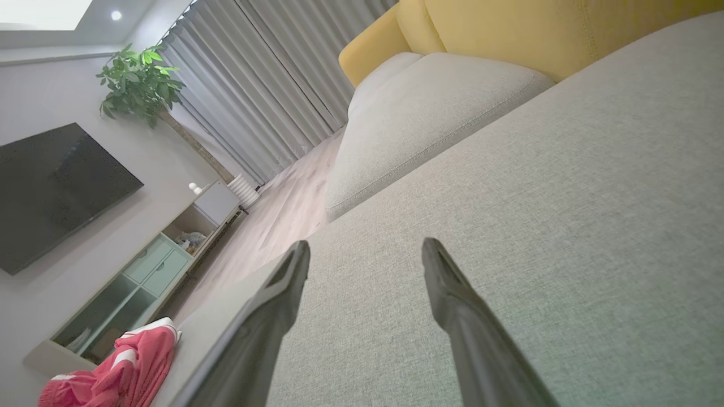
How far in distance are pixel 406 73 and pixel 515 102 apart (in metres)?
0.83

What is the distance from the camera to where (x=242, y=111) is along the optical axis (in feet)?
11.81

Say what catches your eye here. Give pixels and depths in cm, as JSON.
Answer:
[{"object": "television", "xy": [51, 193], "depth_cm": 188.2}, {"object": "plant", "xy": [138, 85], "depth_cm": 256.1}, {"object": "garment", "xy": [119, 367], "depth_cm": 37.2}, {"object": "low cabinet", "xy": [142, 271], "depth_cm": 194.5}]

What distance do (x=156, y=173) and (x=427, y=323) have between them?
3426mm

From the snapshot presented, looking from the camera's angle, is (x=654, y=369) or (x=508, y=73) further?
(x=508, y=73)

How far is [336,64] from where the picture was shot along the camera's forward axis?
3.27 metres

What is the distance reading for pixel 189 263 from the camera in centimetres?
225.6

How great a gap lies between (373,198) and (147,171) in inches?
124.73

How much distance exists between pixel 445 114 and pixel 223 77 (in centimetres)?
375.0

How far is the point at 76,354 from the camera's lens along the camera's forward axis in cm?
146.4

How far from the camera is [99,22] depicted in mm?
2628

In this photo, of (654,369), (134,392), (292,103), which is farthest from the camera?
(292,103)

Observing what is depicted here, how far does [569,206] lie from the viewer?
7.85 inches

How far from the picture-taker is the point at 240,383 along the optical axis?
5.9cm

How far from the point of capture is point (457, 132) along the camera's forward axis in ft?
1.82

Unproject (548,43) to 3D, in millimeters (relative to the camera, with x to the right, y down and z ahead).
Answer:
(345, -339, 500)

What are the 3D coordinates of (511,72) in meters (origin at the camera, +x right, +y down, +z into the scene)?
(0.305, -0.315, 0.563)

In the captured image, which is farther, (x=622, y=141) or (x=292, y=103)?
(x=292, y=103)
